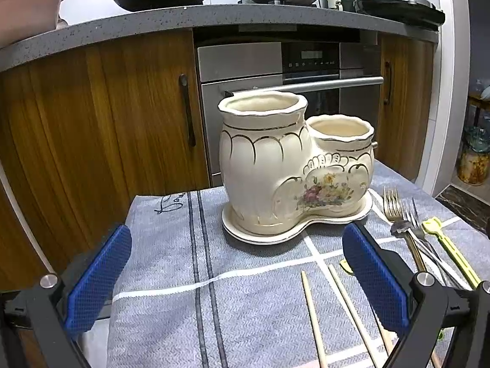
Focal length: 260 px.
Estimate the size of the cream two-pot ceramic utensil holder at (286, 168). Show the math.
Physical size ≈ 13.6 cm
Opposite edges: (296, 94), (297, 223)
Size in pixels = √((297 − 296)² + (223 − 94)²) = 129 px
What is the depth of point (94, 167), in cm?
49.3
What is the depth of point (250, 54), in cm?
55.0
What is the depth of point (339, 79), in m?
0.629
